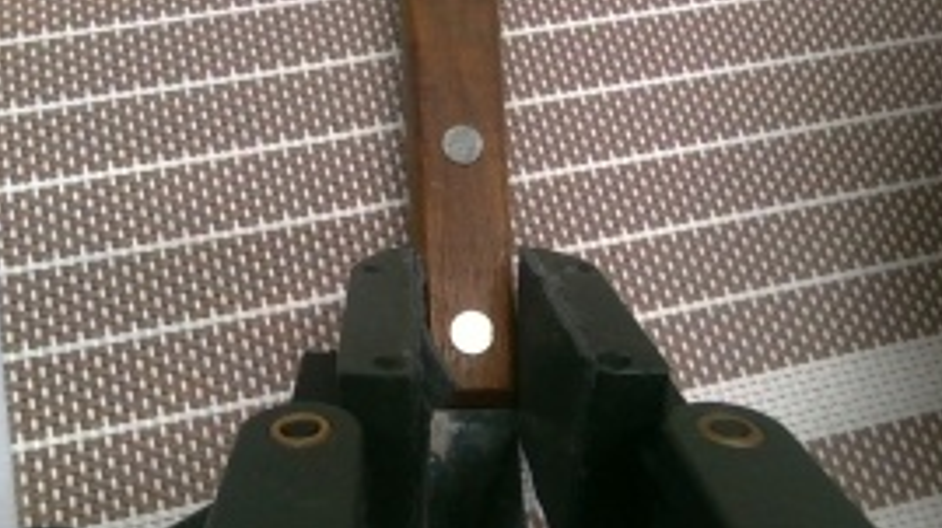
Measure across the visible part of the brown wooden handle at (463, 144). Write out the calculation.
Real size ≈ 1.3 cm
Edge pixels: (407, 147), (502, 142)
Size in the image = √((502 - 407)² + (147 - 142)²) = 95 px
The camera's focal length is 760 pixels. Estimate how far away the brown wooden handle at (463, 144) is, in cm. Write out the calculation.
Distance = focal length × real size / size in the image = 760 × 1.3 / 95 = 10.4 cm
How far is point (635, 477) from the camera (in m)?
0.077
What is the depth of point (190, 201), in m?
0.117
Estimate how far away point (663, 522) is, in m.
0.072
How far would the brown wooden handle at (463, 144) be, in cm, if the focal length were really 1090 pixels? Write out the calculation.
Distance = focal length × real size / size in the image = 1090 × 1.3 / 95 = 14.9 cm
